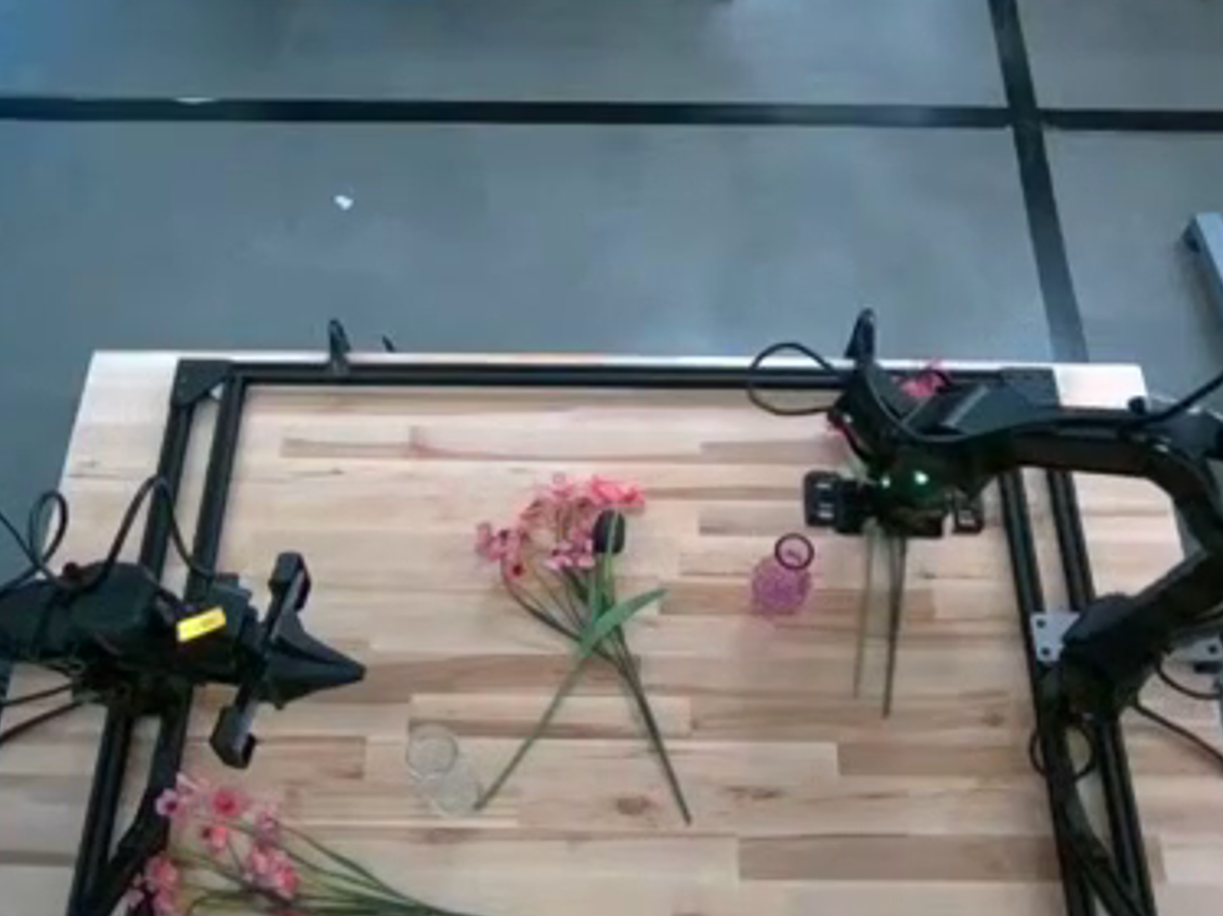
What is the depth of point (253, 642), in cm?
88.3
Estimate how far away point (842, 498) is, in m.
1.016
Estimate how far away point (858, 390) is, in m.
0.931
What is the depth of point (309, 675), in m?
0.857
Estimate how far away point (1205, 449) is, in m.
0.707
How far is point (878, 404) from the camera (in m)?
0.928
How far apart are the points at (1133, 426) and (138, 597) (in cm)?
74.0
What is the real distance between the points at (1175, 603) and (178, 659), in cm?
79.0
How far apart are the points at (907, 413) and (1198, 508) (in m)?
0.268
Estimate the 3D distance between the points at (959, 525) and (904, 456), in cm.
17.1
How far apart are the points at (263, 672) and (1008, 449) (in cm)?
62.4
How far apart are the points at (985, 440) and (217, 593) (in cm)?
61.8
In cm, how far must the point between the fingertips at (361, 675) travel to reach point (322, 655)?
3.6
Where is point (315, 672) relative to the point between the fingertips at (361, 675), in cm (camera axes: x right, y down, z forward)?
-3.5, -0.4, -1.3
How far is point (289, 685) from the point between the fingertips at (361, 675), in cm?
6.2
